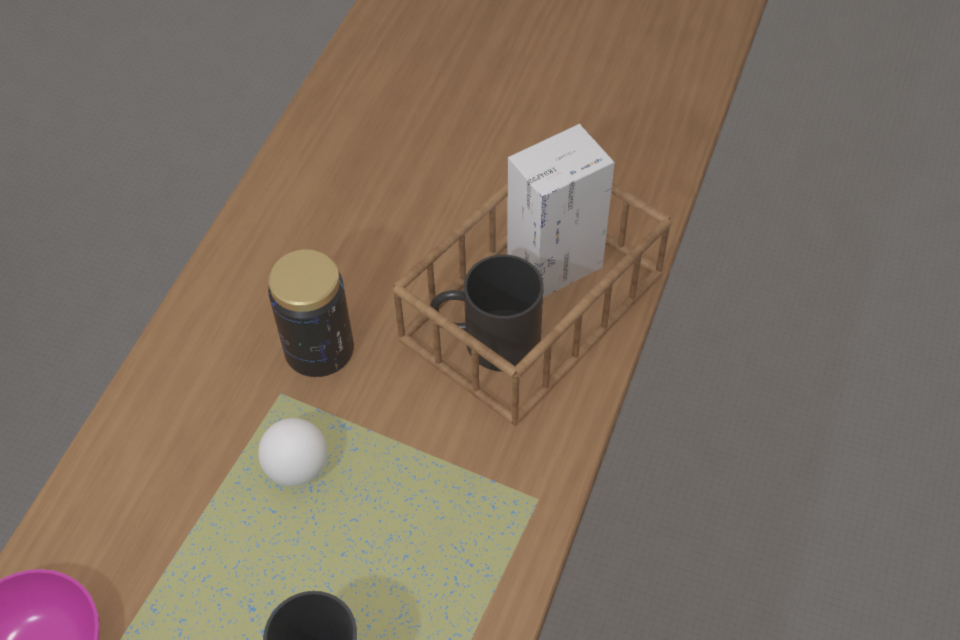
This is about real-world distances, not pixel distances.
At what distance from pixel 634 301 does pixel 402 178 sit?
1.050 feet

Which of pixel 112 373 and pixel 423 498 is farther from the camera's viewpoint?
pixel 112 373

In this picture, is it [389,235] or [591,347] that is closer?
[591,347]

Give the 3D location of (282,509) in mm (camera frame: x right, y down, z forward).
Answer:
(-193, 186, 1196)

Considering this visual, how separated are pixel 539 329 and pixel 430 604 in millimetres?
304

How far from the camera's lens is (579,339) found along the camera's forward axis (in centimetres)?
125.2

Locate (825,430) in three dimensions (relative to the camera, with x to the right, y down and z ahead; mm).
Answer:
(610, 195, 2157)

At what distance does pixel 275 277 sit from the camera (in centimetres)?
119.2

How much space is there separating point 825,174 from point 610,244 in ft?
4.201

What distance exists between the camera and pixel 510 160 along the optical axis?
1.222 meters

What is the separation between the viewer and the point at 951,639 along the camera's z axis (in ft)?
6.358

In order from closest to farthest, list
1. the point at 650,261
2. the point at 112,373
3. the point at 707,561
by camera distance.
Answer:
the point at 650,261 < the point at 707,561 < the point at 112,373

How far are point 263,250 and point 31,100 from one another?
4.975 feet

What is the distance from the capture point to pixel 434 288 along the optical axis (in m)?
1.291

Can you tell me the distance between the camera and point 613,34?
1576mm

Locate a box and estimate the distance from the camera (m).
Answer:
[560,206], 1.223 m

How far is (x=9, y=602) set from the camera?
112.0 cm

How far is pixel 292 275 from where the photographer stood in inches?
46.97

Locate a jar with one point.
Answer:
[311, 312]
